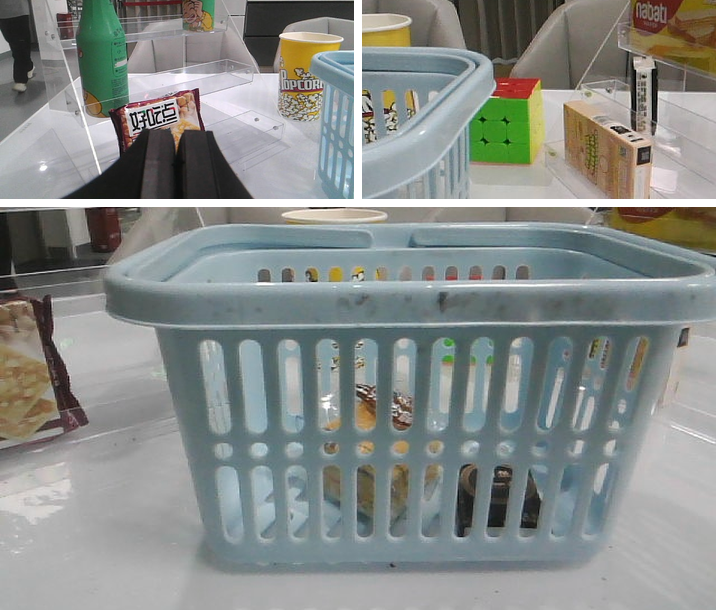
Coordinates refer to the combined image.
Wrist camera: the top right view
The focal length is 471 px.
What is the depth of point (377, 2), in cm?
107.4
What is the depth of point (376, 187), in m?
0.20
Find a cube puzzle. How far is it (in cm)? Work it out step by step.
Location: (507, 121)
Endpoints: (507, 77), (507, 164)
Size in the image = 164 - 77 = 87 px
Actual size ≈ 11.7 cm
Depth = focal length * actual size / size in the image = 471 * 11.7 / 87 = 63.3 cm
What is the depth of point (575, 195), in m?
0.54
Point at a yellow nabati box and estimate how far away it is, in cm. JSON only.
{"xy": [711, 20], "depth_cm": 45.1}
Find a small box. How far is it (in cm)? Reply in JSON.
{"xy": [607, 155], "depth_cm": 50.1}
